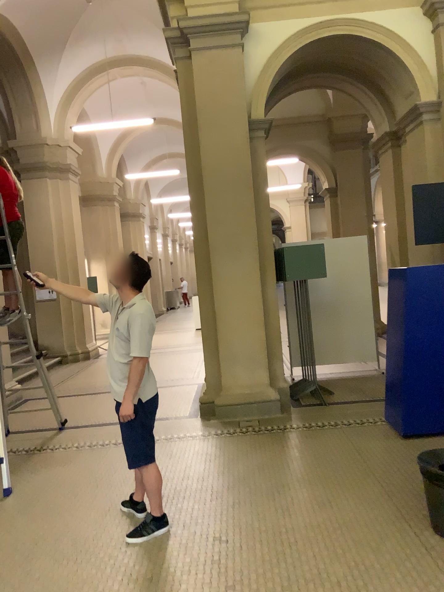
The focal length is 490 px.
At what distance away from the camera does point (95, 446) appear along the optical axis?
183 inches

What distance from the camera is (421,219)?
4.32 m

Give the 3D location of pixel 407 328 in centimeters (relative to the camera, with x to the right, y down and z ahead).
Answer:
(157, 29, 419)

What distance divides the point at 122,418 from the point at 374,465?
2.02 meters

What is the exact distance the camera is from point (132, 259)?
297cm

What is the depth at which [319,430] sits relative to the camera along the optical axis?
458 centimetres

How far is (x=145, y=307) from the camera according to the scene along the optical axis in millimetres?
2893

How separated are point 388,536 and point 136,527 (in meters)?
1.46

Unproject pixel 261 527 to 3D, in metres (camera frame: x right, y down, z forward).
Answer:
(0.23, 1.39, 2.94)

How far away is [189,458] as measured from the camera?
13.7 ft

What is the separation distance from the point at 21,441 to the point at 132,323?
2686 mm

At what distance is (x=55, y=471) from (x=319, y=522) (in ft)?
7.57

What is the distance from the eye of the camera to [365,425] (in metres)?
4.59

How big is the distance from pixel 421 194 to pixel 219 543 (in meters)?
3.27

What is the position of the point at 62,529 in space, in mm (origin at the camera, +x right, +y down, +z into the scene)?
(-1026, 1504, 3150)

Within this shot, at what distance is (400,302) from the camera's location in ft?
14.0

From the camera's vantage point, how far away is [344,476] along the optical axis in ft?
11.7
